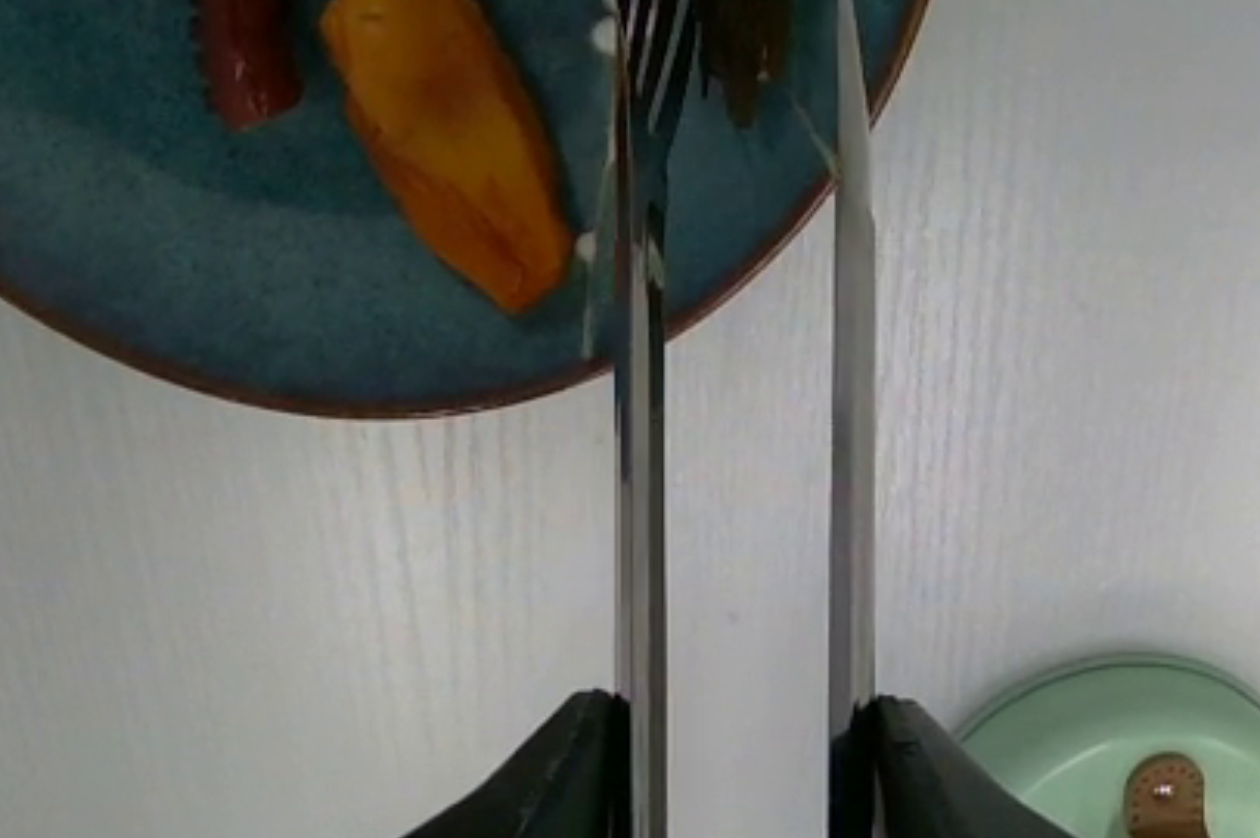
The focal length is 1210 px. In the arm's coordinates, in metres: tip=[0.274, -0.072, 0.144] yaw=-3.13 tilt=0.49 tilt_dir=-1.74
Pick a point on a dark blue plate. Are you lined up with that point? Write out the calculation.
Dark blue plate: pixel (82, 215)
Spot straight below the gripper: (701, 430)
Offset right in the image ≈ -0.117 m
Offset up in the image ≈ 0.048 m
Image right, in the arm's axes = (cos(yaw), sin(yaw)) = (cos(-3.13), sin(-3.13)) = (-1.000, -0.012)
Image up, in the arm's axes = (-sin(yaw), cos(yaw)) = (0.012, -1.000)
Move = offset right * image right + offset up * image up = -0.117 * (-1.000, -0.012) + 0.048 * (0.012, -1.000) = (0.118, -0.047) m
Goal = tip + move = (0.274, -0.072) + (0.118, -0.047) = (0.392, -0.119) m
Length of the move = sqrt(0.118^2 + (-0.047)^2) = 0.127 m
Lined up (within 0.02 m)? 0.127 >= 0.02, so no
